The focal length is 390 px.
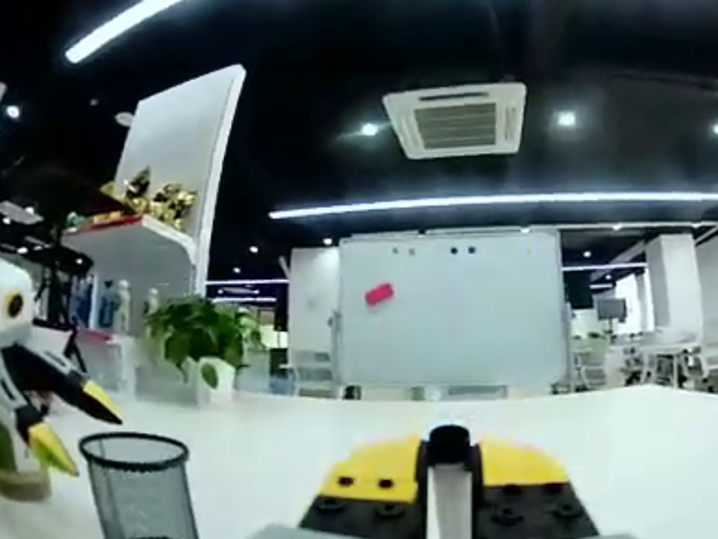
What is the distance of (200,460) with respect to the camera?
50.3 cm

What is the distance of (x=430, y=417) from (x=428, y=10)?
2414 mm

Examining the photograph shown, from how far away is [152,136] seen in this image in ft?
5.32

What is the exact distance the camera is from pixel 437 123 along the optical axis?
257.3 centimetres

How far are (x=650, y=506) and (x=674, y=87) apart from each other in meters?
3.53

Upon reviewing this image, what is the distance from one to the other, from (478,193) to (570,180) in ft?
3.63

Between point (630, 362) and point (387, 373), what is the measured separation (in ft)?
14.61

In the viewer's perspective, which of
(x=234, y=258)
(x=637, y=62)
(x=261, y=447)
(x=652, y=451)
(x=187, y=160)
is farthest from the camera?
(x=234, y=258)

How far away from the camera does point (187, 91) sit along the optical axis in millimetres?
1611

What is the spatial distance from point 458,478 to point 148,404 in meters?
1.03

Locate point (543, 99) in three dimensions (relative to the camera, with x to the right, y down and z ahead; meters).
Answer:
(1.476, -1.441, 2.762)

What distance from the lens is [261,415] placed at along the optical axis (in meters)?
0.93

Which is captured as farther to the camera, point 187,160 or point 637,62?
point 637,62

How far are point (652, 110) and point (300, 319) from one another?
5045 millimetres

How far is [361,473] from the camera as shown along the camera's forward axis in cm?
8.1

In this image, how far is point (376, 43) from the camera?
2460 millimetres

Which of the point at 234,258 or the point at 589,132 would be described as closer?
the point at 589,132

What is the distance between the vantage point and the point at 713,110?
7.463 ft

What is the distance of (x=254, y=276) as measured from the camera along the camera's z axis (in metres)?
6.00

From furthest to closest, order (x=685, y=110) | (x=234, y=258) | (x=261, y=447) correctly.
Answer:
(x=234, y=258) → (x=685, y=110) → (x=261, y=447)

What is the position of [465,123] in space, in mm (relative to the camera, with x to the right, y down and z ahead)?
(722, -1041, 2549)

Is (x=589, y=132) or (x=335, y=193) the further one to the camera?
(x=335, y=193)

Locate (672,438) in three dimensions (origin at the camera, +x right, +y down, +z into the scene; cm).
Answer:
(44.4, 26.7, 39.9)
